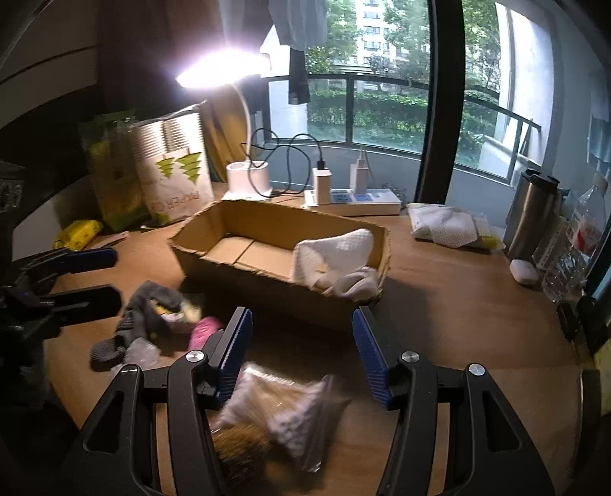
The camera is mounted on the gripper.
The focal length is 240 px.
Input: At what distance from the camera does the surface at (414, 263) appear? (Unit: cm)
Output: 32.5 cm
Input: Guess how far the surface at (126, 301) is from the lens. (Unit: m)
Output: 0.265 m
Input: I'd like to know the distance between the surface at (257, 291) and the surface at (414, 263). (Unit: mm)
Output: 232 mm
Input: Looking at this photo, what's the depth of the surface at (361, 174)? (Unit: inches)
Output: 17.2 in
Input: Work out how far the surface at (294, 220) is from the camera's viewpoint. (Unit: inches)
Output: 12.9 in
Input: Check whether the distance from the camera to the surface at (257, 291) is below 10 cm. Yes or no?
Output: no
